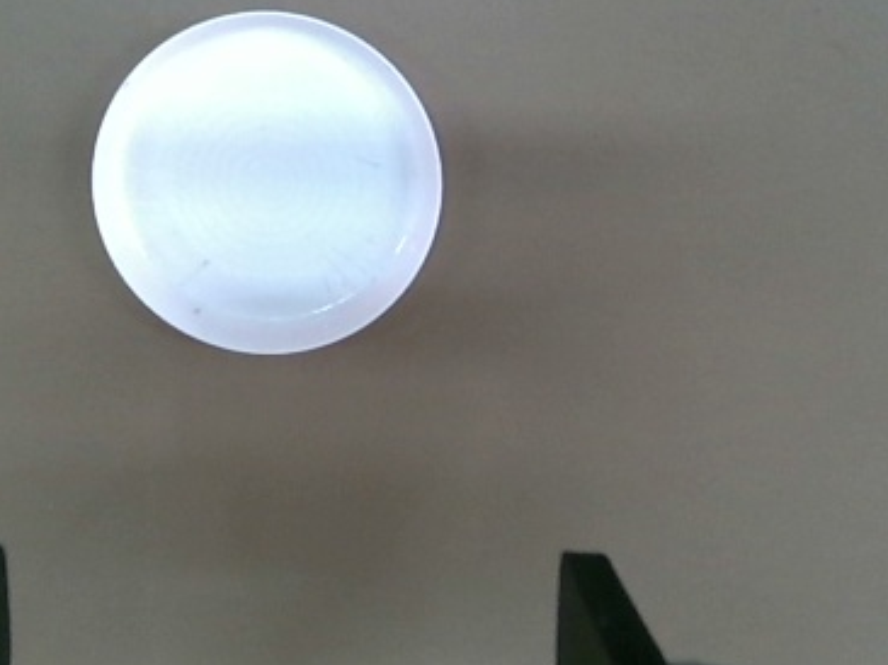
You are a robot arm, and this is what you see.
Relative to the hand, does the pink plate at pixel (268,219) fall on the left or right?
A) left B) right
A)
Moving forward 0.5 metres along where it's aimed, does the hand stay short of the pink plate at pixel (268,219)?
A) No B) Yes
A)
